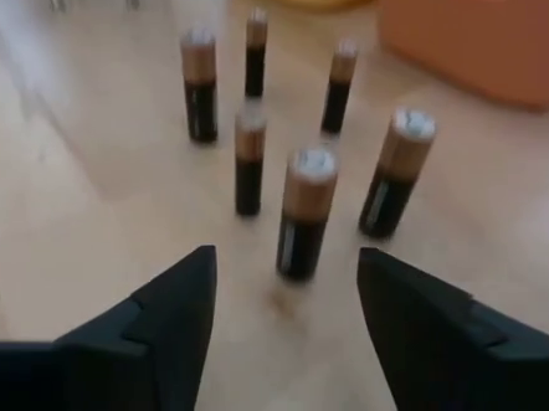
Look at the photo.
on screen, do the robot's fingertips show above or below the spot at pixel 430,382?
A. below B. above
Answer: B
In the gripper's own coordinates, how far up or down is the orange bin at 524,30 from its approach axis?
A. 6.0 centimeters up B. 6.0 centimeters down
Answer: A
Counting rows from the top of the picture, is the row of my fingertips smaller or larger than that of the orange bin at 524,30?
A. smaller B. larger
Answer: B
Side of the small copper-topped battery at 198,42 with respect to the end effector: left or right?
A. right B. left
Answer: B
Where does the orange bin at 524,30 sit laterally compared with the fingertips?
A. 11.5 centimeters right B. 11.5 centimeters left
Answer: A
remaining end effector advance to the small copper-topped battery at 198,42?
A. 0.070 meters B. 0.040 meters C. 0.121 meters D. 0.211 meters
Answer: A
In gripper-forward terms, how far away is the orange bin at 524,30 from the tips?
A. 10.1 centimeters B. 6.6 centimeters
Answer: A
